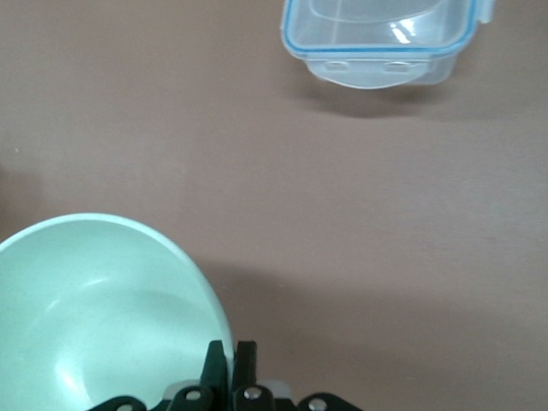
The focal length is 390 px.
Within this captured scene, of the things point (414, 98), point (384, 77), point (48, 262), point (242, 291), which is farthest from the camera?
point (242, 291)

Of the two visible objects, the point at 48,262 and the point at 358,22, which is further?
the point at 358,22

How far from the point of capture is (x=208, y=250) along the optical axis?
0.377 m

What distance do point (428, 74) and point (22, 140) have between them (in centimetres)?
46.7

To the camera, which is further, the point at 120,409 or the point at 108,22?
the point at 108,22

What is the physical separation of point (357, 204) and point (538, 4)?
19.6 centimetres

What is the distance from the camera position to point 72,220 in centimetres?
16.3

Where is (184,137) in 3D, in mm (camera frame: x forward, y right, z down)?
(398, -91, -68)

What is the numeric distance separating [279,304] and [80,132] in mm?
303

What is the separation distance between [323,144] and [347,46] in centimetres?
9.6

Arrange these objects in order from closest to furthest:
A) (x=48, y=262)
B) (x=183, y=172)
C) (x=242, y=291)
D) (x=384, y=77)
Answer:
(x=48, y=262), (x=384, y=77), (x=242, y=291), (x=183, y=172)

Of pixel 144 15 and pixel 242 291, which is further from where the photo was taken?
pixel 144 15

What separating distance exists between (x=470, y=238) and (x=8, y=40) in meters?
0.591

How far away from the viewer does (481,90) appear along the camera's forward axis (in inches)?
12.13

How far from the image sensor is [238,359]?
13.9cm

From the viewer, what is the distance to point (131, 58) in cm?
43.2

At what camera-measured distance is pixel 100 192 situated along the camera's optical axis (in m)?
0.430

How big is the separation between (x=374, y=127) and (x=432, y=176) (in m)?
0.062

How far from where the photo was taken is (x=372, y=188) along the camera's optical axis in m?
0.330

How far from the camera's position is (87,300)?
194mm

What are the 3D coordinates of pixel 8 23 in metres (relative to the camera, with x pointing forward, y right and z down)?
(0.510, -0.351, -0.240)

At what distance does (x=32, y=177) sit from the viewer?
0.470m

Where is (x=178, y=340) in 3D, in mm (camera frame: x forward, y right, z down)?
(194, -48, 68)
